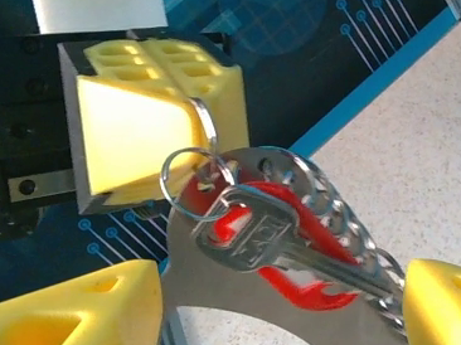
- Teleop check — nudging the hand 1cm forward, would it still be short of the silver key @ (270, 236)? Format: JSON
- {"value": true}
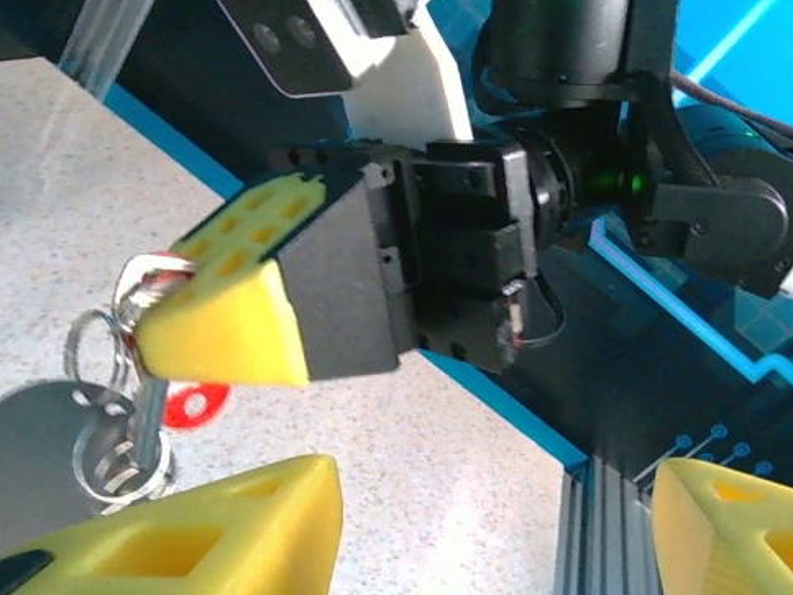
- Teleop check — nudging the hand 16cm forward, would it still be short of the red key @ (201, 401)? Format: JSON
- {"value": false}
